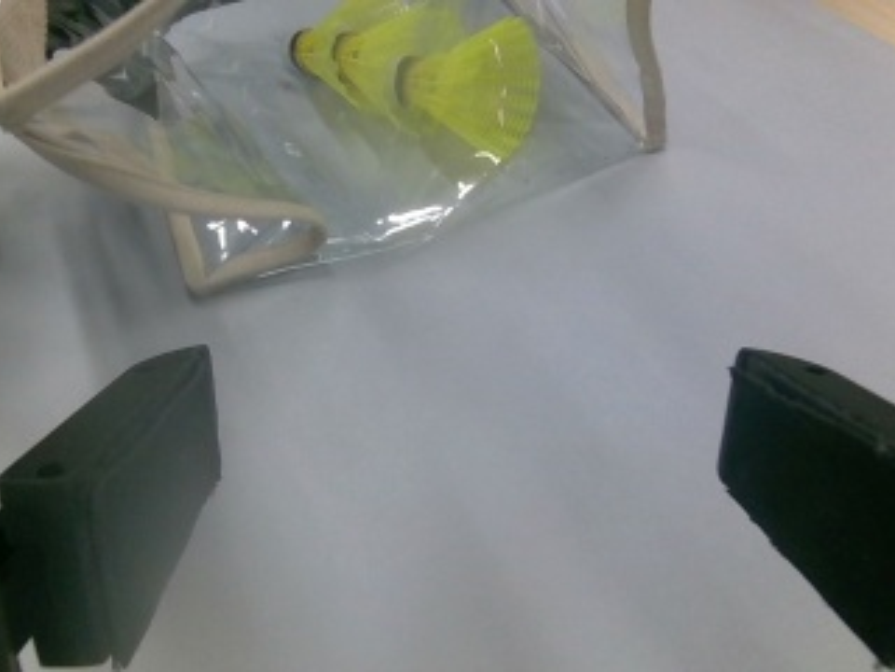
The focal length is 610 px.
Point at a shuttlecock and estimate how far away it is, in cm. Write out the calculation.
Position in the image: (474, 85)
Edge pixels: (457, 45), (504, 159)
Span in the image = √((504 − 457)² + (159 − 45)²) = 123 px
Real span ≈ 5.9 cm
Distance = focal length × real span / span in the image = 610 × 5.9 / 123 = 29.3 cm
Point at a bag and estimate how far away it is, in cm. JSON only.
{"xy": [325, 127], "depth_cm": 34.3}
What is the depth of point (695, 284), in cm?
26.1
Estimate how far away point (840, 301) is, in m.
0.249
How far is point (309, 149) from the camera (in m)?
0.334
